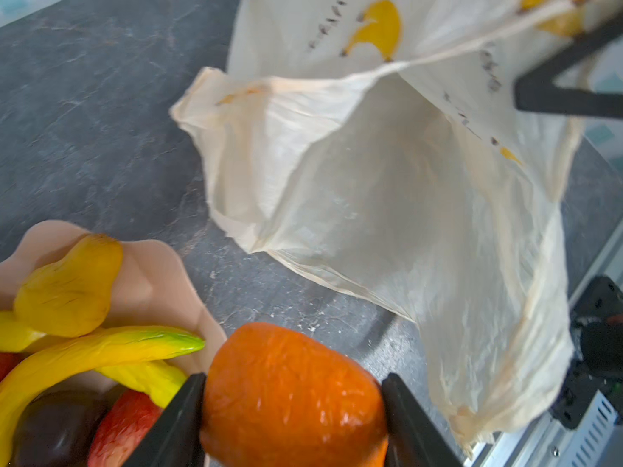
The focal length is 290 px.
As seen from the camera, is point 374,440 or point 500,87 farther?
point 500,87

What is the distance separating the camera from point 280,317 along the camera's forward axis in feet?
1.041

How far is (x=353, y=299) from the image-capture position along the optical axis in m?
0.342

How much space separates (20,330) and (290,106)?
10.78 inches

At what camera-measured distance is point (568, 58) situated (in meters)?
0.146

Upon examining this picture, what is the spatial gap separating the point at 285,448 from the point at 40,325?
23.9 centimetres

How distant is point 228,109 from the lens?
185 millimetres

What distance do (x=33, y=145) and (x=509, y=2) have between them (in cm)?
42.9

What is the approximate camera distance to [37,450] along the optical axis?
0.651 feet

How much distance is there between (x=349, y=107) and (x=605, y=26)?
0.118 metres

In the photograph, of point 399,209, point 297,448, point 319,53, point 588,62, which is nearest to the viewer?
point 297,448

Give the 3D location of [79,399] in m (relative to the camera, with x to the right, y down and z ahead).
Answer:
(-0.192, 0.128, 0.222)

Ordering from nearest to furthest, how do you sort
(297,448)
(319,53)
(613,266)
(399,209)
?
(297,448), (319,53), (399,209), (613,266)

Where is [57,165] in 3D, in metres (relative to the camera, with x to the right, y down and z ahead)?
(-0.281, -0.071, 0.294)

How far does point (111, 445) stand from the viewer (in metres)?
0.208

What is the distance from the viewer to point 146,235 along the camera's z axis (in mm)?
301

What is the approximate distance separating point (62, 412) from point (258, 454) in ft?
0.794

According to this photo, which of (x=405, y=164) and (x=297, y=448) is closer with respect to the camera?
(x=297, y=448)

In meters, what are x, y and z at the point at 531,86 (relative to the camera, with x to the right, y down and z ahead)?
(0.114, -0.071, 0.155)

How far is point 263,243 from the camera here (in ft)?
1.047

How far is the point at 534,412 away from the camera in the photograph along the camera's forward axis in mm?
178

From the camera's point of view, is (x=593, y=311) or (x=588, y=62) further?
(x=593, y=311)

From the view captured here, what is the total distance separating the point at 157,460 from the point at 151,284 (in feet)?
0.781
